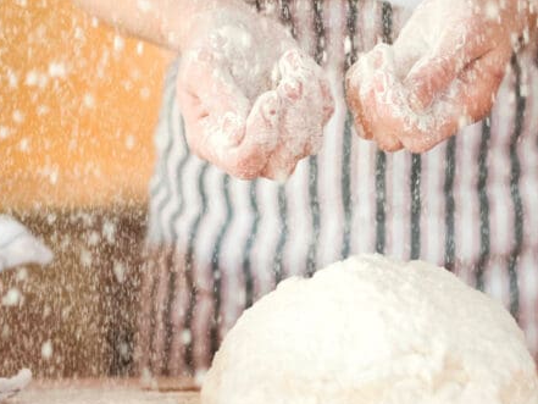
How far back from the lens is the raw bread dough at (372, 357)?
940 mm
